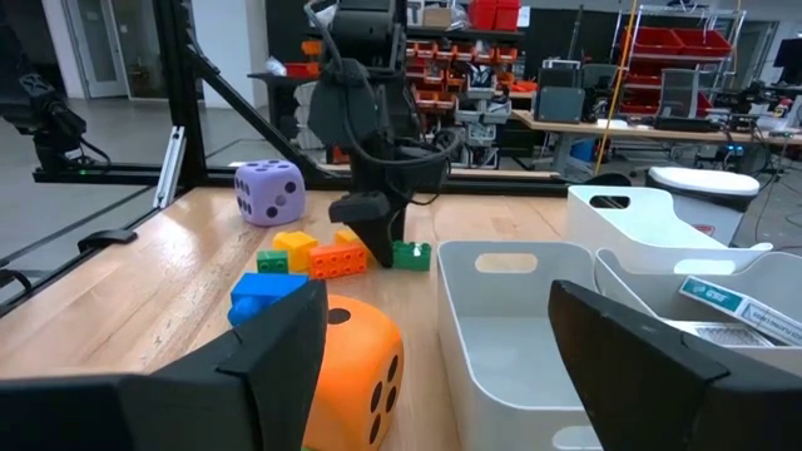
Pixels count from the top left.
**Hand placement for shoving the orange block at pixel (x=338, y=261) toward the gripper: left or right side of it, from the camera's view?
A. right
B. left**
B

**If a perception system reported the orange block at pixel (x=338, y=261)'s side relative to the gripper in the camera view with left and right swapped by a bug, which side would it report, right or left?
A. left
B. right**
B

